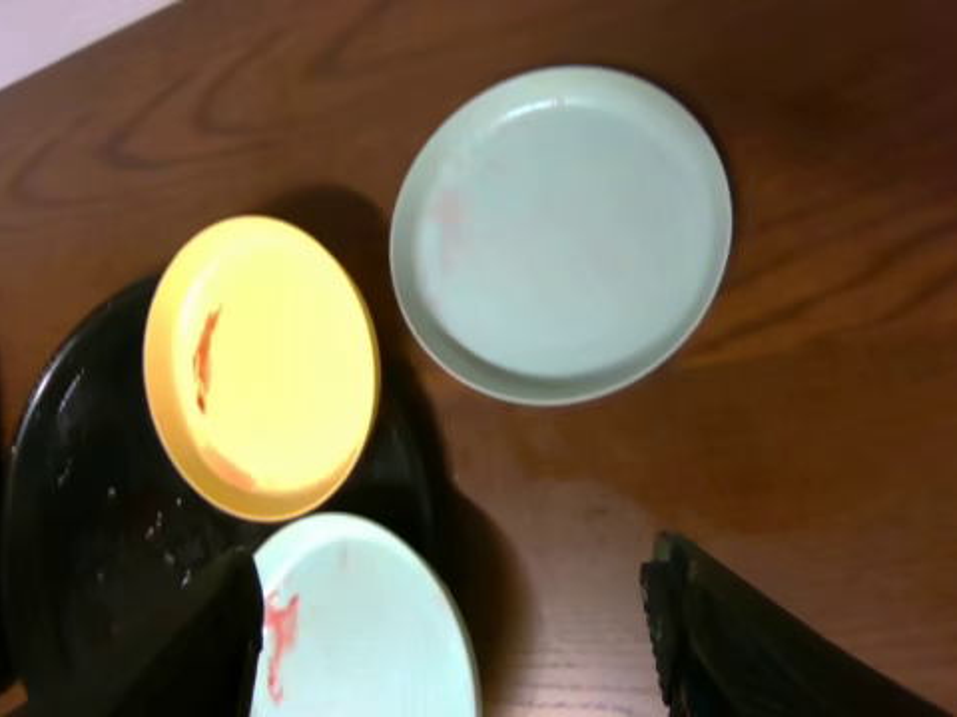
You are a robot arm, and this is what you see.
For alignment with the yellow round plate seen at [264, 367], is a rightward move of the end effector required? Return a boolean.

false

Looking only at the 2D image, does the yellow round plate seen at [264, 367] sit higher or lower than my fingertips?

The yellow round plate seen at [264, 367] is higher in the 2D image.

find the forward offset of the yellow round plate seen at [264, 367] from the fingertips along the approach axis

Measured along the approach axis, the fingertips are short of the yellow round plate seen at [264, 367] by 0.307 m.

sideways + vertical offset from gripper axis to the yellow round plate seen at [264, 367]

In the tool frame, pointing the fingers straight at the yellow round plate seen at [264, 367] calls for a shift of 0.114 m to the left and 0.110 m down.

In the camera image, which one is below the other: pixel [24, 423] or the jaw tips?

The jaw tips appear below pixel [24, 423] in the camera image.

